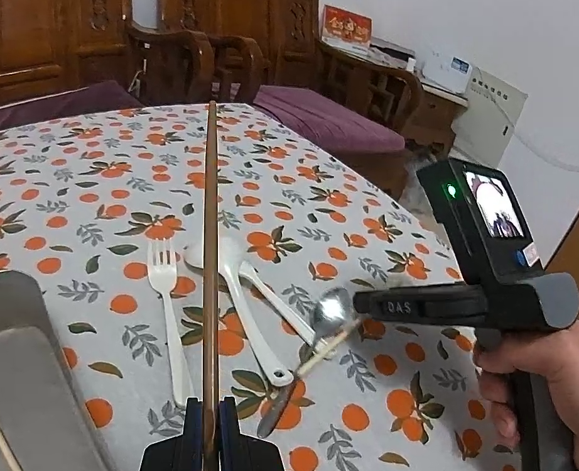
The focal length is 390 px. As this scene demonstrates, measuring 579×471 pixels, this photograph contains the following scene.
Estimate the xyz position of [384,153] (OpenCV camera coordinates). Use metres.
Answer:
(0.315, -0.272, 1.224)

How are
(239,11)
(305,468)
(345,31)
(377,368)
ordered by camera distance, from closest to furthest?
(305,468)
(377,368)
(239,11)
(345,31)

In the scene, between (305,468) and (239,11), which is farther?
(239,11)

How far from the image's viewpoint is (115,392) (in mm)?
212

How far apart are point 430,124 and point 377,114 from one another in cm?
35.2

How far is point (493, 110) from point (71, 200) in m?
1.78

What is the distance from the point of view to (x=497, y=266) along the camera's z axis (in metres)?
0.20

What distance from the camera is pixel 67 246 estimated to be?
31.1 cm

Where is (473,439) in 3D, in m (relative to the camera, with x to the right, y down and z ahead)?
(0.159, 0.152, 0.258)

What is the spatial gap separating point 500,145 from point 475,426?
5.466ft

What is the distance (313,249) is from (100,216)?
22.2 cm

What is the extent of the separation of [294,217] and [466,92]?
162.1 cm

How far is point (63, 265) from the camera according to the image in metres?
0.29

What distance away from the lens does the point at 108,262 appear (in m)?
0.31

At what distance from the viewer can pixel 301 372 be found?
26.8 centimetres

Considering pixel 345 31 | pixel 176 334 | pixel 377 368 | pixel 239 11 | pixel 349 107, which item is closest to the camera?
pixel 176 334

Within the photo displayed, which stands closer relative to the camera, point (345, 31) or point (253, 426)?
point (253, 426)

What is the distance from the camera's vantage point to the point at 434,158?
1787mm

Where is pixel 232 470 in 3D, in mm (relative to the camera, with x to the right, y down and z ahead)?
(-11, 53, 76)

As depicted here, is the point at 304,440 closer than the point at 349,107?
Yes

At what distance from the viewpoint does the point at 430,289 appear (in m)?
0.23

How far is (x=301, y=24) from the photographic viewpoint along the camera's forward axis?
150.8 centimetres

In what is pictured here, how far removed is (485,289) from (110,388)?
23.9 cm
